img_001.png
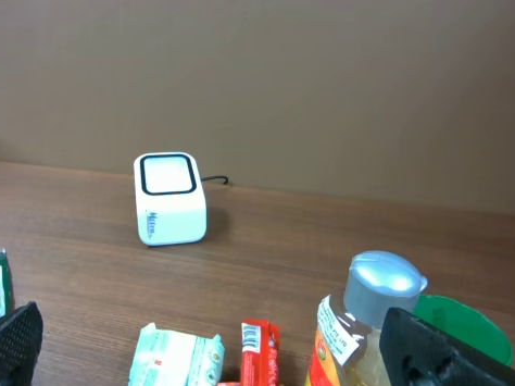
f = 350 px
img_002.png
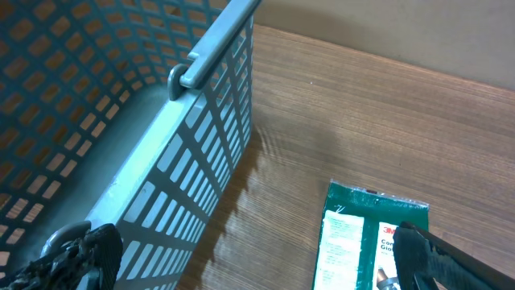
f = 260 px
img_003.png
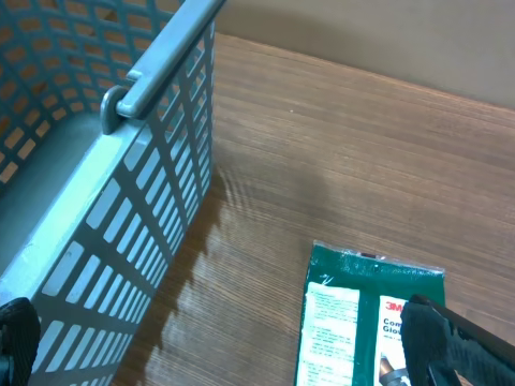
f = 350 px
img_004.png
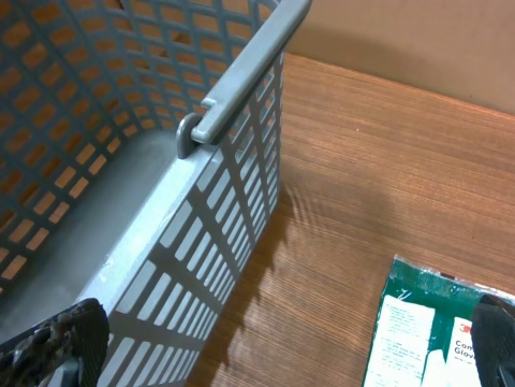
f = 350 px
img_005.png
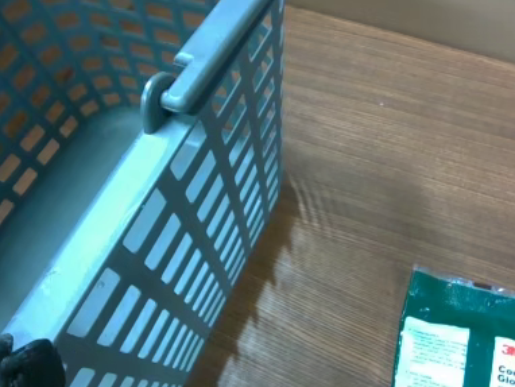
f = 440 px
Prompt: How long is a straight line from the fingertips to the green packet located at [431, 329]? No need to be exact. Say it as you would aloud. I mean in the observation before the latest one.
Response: thirty-one centimetres

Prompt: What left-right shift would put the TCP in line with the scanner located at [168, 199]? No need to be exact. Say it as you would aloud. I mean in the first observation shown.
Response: six centimetres to the left

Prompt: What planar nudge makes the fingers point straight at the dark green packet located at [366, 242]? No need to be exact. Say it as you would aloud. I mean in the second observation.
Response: fourteen centimetres to the right, twenty centimetres down

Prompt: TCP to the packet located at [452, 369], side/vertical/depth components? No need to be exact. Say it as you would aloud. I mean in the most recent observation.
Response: thirteen centimetres to the right, twenty centimetres down, nineteen centimetres forward

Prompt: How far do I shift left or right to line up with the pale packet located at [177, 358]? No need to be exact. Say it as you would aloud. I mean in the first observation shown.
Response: three centimetres to the left

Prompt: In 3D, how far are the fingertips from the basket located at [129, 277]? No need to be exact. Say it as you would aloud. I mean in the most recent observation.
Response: eleven centimetres

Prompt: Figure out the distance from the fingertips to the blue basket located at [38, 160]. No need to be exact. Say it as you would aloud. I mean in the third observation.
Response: forty-three centimetres

